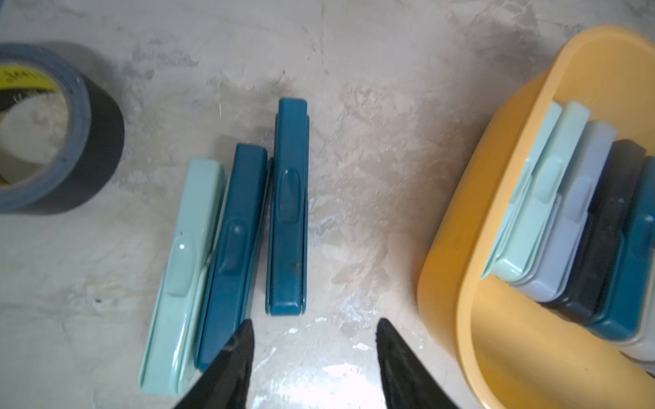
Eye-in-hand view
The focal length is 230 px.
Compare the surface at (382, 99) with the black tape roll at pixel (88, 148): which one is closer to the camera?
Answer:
black tape roll at pixel (88, 148)
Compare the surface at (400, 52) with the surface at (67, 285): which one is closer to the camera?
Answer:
surface at (67, 285)
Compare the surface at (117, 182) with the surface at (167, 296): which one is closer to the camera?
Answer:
surface at (167, 296)
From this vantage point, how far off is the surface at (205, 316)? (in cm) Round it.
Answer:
14
